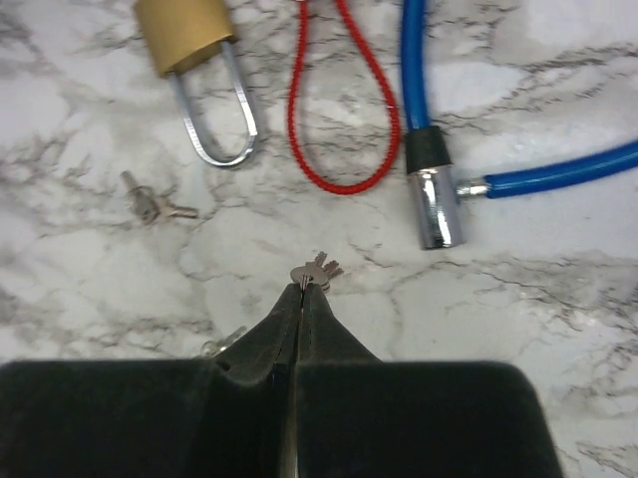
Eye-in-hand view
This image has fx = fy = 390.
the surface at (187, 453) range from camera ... 31 mm
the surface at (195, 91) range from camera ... 249 mm
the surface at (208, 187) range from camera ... 259 mm
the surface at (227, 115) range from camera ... 245 mm
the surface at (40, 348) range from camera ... 347 mm
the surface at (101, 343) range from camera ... 320 mm
